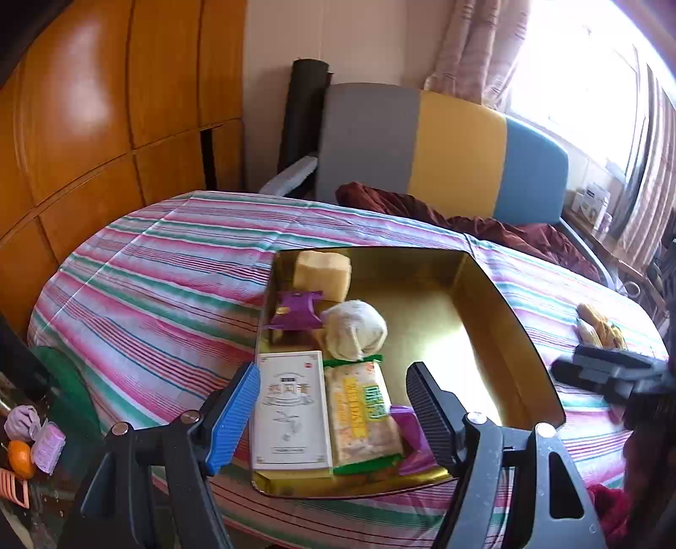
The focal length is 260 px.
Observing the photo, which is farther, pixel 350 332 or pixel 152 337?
pixel 152 337

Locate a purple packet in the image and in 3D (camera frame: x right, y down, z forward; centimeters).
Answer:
(296,311), at (-4.0, 1.7, 27.4)

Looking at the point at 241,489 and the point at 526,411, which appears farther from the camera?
the point at 526,411

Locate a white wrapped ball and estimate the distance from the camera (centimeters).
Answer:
[355, 330], 22.9 centimeters

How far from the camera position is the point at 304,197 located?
1.03 meters

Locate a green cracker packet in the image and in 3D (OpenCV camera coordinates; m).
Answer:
[363,414], at (0.025, 0.098, 0.195)

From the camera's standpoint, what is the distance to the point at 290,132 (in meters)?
0.96

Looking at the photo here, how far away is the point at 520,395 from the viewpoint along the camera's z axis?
0.23 metres

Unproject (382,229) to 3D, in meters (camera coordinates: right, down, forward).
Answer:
(0.094, -0.126, 0.479)

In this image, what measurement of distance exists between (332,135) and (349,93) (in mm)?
201

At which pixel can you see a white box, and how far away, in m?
(292, 406), 0.172 m

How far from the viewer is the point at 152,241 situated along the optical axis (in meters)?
0.43

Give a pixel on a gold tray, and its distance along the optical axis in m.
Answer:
[499,304], 0.275 m

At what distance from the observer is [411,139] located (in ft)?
2.71

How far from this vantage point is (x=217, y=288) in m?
0.34

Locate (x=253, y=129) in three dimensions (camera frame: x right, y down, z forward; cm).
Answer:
(-42.2, -87.1, 111.3)

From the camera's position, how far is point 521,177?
0.78m

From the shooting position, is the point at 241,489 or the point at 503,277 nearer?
the point at 241,489

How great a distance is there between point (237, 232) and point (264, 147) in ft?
3.26

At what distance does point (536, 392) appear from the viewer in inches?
7.82

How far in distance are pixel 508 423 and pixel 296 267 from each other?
297mm

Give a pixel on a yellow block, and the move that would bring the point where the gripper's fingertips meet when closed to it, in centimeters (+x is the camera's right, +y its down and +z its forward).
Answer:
(323,273), offset (-1.1, -5.9, 16.3)

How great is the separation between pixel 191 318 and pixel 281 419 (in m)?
0.21
